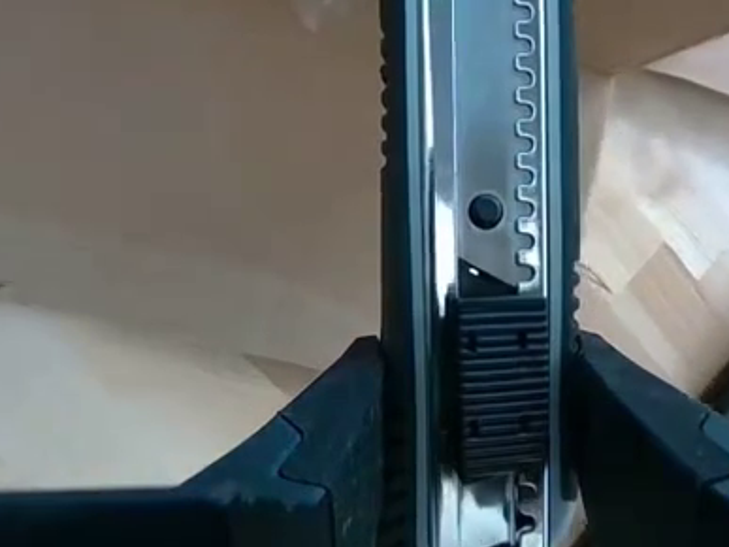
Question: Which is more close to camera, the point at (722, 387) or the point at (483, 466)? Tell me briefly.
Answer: The point at (483, 466) is nearer the lens.

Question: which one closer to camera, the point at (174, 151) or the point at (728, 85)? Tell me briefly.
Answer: the point at (174, 151)

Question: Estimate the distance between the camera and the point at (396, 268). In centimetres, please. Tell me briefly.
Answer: It's about 9.2 cm away.

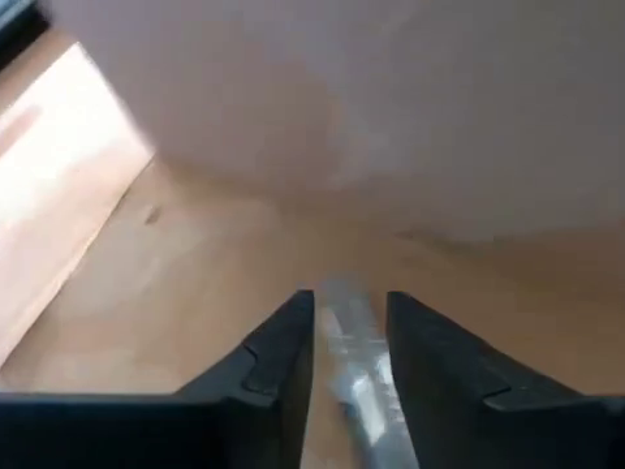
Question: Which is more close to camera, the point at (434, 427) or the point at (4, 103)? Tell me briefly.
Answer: The point at (434, 427) is nearer the lens.

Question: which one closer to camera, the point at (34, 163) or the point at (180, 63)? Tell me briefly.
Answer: the point at (180, 63)

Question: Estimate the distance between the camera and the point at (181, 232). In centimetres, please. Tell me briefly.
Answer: It's about 22.8 cm away.

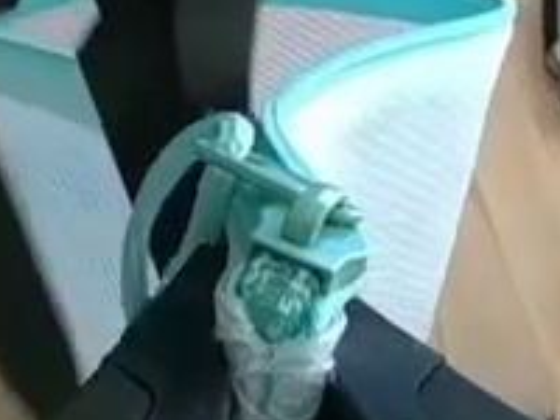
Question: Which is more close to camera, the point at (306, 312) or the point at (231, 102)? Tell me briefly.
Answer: The point at (306, 312) is nearer the lens.

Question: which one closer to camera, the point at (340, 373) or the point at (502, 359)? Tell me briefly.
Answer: the point at (340, 373)

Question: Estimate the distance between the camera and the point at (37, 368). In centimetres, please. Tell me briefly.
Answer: It's about 12.1 cm away.

